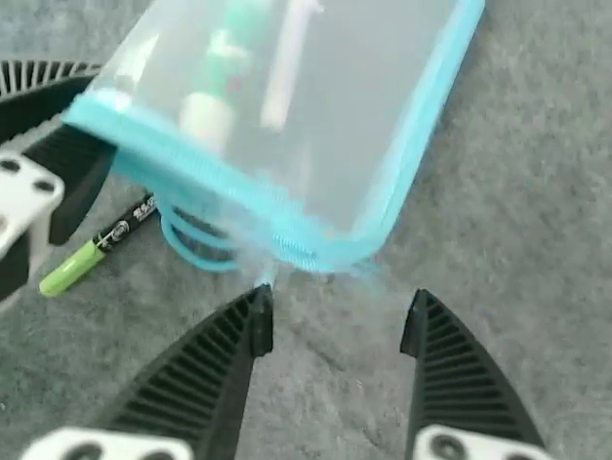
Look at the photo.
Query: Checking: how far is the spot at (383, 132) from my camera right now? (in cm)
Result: 25.1
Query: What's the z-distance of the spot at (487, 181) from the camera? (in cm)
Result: 25.8
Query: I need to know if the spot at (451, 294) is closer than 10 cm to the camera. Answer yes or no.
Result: no
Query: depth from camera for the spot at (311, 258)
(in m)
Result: 0.186
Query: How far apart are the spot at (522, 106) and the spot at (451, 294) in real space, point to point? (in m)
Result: 0.117
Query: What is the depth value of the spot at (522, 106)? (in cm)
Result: 25.6
